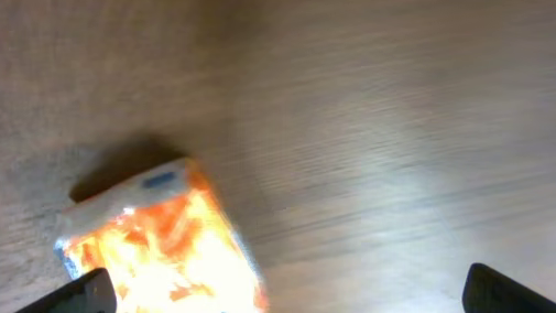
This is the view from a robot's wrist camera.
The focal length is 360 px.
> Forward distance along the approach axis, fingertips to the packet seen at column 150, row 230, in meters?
0.023 m
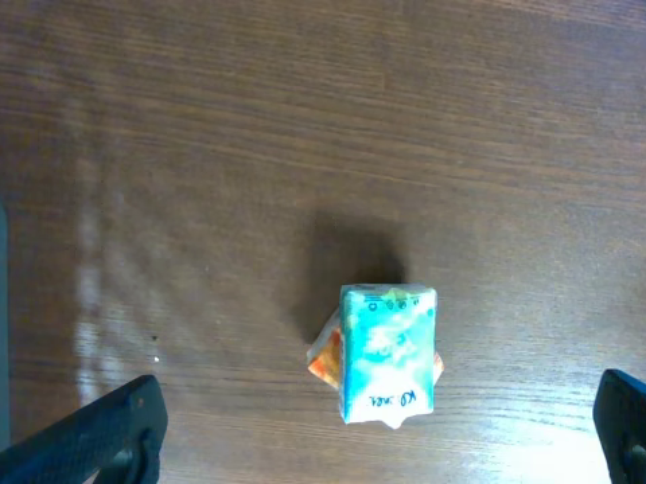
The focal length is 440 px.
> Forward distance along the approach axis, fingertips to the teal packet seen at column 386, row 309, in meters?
0.127 m
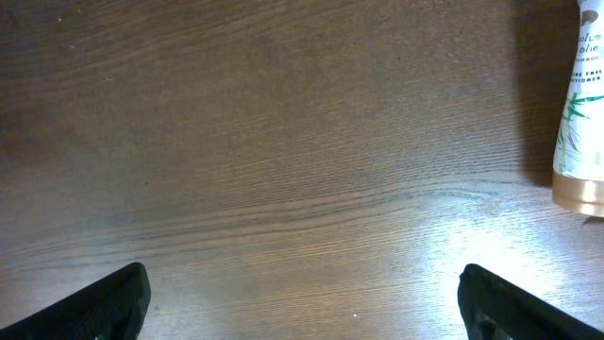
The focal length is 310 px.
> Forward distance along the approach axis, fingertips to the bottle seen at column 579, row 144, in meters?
0.117 m
